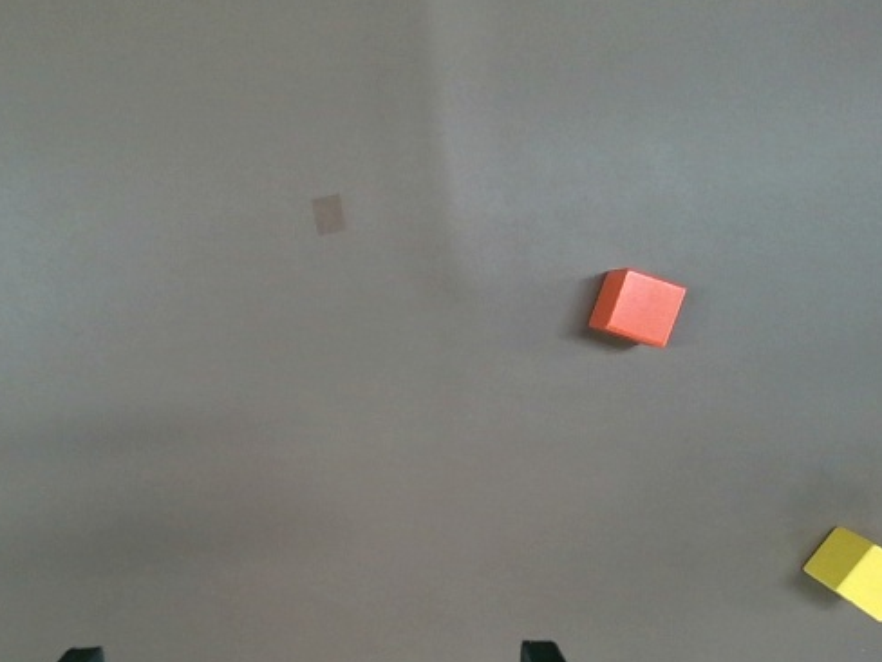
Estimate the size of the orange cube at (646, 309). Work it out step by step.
True size ≈ 5.8 cm
Opposite edges: (600, 294), (674, 319)
Apparent size = √((674 − 600)² + (319 − 294)²) = 78 px
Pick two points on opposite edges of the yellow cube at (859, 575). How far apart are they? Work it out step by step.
True size ≈ 5.0 cm
Opposite edges: (844, 598), (878, 547)
Apparent size = √((878 − 844)² + (598 − 547)²) = 61 px
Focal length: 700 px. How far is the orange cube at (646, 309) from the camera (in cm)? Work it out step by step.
Distance = focal length × true size ÷ apparent size = 700 × 5.8 ÷ 78 = 52.1 cm
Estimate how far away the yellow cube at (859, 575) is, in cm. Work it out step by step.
Distance = focal length × true size ÷ apparent size = 700 × 5.0 ÷ 61 = 57.4 cm
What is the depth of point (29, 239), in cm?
57.9
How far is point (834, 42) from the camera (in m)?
0.552
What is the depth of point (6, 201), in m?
0.574
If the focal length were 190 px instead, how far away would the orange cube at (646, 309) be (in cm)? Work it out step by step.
Distance = focal length × true size ÷ apparent size = 190 × 5.8 ÷ 78 = 14.1 cm
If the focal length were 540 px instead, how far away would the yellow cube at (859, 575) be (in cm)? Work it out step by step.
Distance = focal length × true size ÷ apparent size = 540 × 5.0 ÷ 61 = 44.3 cm
